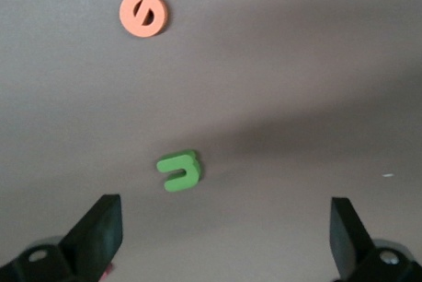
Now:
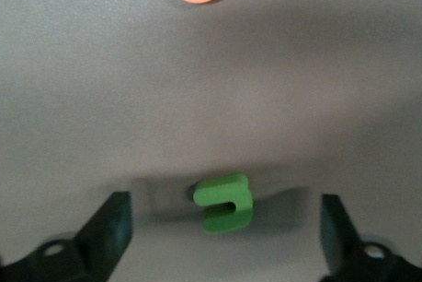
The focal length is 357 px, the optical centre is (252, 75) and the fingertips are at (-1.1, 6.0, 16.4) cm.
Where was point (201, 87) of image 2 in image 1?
[155, 91]
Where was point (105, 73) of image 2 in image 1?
[90, 86]
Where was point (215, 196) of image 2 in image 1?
[172, 165]
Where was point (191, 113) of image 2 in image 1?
[151, 109]
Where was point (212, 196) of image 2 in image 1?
[170, 165]
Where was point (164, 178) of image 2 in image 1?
[136, 154]
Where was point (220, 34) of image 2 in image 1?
[164, 55]
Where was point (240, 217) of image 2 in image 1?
[190, 179]
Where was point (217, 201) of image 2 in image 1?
[173, 168]
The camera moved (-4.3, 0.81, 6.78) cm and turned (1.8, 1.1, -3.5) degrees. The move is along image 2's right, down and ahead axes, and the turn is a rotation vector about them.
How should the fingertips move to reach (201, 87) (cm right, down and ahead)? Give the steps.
In image 1: (155, 91)
Lens distortion: small
Without the rotation = (155, 91) rotated by (-1.8, -1.1, 3.5) degrees = (146, 96)
Disparity in x = 146 − 201 = -55 px
Pixels from centre = 146 − 252 = -106 px
Depth = (focal length × move right − pixels from centre × move ahead) ÷ disparity = (357 × (-4.3) − (-106) × 6.78) ÷ (-55) = (-1535.1 − (-718.68)) ÷ (-55) = -816.42 ÷ (-55) = 14.8 cm
Right of the camera = (x − centre x) × depth ÷ focal length = (201 − 252) × 14.8 ÷ 357 = -2.1 cm
Down from the camera = (y − centre y) × depth ÷ focal length = (87 − 75) × 14.8 ÷ 357 = 0.5 cm
Offset = (right, down, depth) − fingertips = (-2.1, 0.5, 14.8) − (-1.1, 6.0, 16.4) = (-1.0, -5.5, -1.6) cm
If I closed now, would that point be between the fingertips? no
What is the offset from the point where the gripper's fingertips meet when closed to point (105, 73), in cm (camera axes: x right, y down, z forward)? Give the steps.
In image 1: (90, 86)
Lens distortion: small
Without the rotation = (90, 86) rotated by (-1.8, -1.1, 3.5) degrees = (81, 87)
Disparity in x = 81 − 105 = -24 px
Pixels from centre = 81 − 252 = -171 px
Depth = (focal length × move right − pixels from centre × move ahead) ÷ disparity = (357 × (-4.3) − (-171) × 6.78) ÷ (-24) = (-1535.1 − (-1159.38)) ÷ (-24) = -375.72 ÷ (-24) = 15.7 cm
Right of the camera = (x − centre x) × depth ÷ focal length = (105 − 252) × 15.7 ÷ 357 = -6.5 cm
Down from the camera = (y − centre y) × depth ÷ focal length = (73 − 75) × 15.7 ÷ 357 = -0.1 cm
Offset = (right, down, depth) − fingertips = (-6.5, -0.1, 15.7) − (-1.1, 6.0, 16.4) = (-5.4, -6.1, -0.7) cm
If I closed now, would that point be between the fingertips? no
